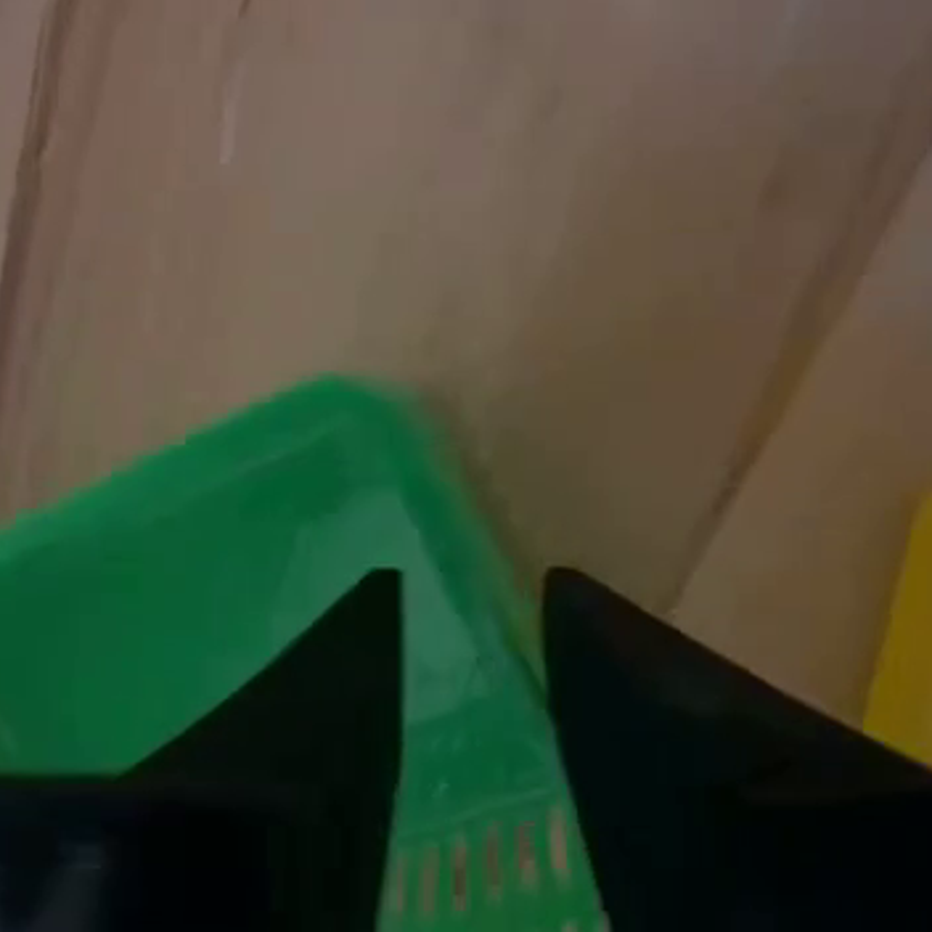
Robot, how far forward along the gripper's axis is the green basket at x=35, y=657 from your fingertips? Answer in mm. Tell me briefly.
54 millimeters in the pointing direction.
which way to nudge the arm for the green basket at x=35, y=657, left or right
Tell me briefly.
left
As the gripper's camera sees it, which way, up or down, to aim at the green basket at x=35, y=657? Answer in a sentence.
Camera frame says down.
